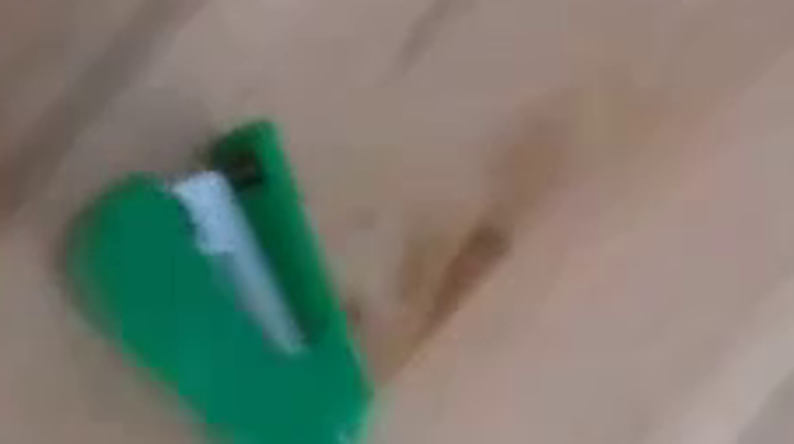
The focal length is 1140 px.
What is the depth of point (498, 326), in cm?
14.5
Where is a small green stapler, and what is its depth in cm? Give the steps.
Position in the image: (232, 344)
Edge pixels: (139, 363), (332, 290)
Size in the image = sqrt((332 - 139)^2 + (363 - 290)^2) = 206 px
Real size: about 2.2 cm
Depth = focal length * real size / size in the image = 1140 * 2.2 / 206 = 12.2 cm
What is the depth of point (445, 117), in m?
0.14
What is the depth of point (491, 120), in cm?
14.3
